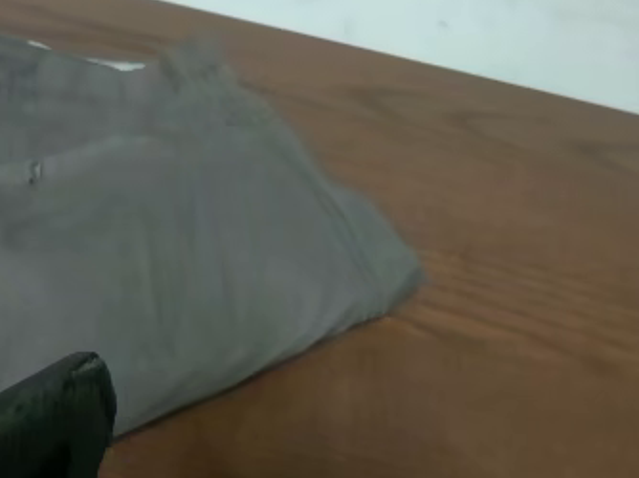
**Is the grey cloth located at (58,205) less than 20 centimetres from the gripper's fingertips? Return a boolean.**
False

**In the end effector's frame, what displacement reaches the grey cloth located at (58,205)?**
17.0 centimetres left, then 7.7 centimetres down, then 18.9 centimetres forward

